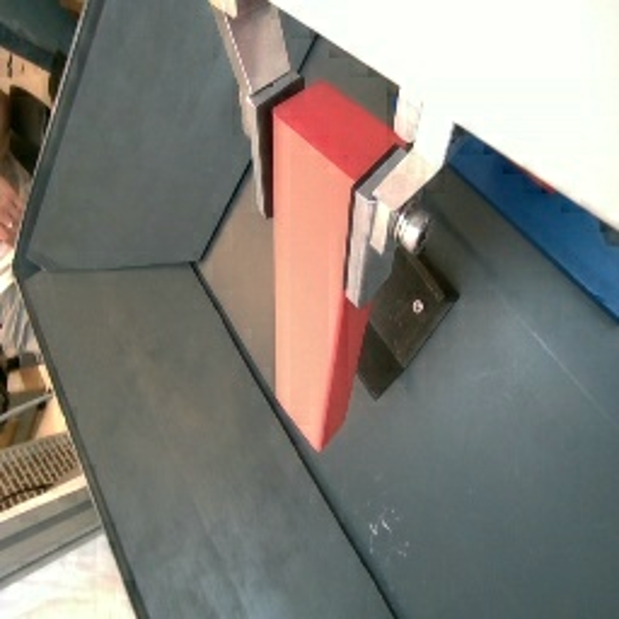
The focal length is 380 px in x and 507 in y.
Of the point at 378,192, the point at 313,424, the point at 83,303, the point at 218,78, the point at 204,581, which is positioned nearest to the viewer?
the point at 378,192

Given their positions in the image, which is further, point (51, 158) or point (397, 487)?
point (51, 158)

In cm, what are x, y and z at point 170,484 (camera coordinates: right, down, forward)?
(-15.1, 15.0, 42.8)

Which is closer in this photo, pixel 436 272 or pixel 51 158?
pixel 436 272

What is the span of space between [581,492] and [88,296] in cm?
58.1

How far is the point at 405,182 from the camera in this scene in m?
0.11

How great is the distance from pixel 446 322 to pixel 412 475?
0.12 metres

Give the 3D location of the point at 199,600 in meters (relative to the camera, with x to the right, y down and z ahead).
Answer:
(-0.106, 0.226, 0.386)

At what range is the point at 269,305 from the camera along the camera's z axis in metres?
0.48

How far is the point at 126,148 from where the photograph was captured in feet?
1.54

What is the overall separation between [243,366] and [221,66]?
0.27 m

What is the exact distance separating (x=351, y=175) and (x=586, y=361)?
30.1cm

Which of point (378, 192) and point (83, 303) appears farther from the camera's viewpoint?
point (83, 303)

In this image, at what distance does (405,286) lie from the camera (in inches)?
14.94

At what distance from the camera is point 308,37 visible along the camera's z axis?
0.43 metres

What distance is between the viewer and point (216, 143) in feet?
1.55

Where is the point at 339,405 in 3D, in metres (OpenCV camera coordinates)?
(0.022, 0.042, 0.219)

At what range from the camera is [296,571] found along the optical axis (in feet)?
1.31

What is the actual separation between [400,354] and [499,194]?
0.15 m

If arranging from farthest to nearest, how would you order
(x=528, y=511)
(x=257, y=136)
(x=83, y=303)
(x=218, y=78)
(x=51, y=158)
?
1. (x=83, y=303)
2. (x=51, y=158)
3. (x=218, y=78)
4. (x=528, y=511)
5. (x=257, y=136)

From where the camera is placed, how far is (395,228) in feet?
0.36

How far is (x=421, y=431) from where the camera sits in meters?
0.38

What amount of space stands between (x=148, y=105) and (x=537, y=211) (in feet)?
1.38
